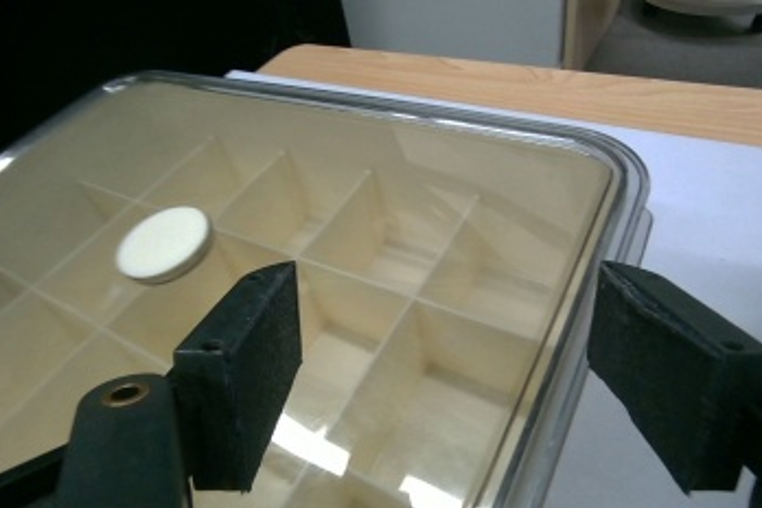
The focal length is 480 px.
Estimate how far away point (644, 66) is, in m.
1.394
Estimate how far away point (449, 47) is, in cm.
146.3
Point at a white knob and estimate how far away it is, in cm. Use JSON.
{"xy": [165, 244], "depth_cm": 17.2}
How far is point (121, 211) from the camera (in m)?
0.247
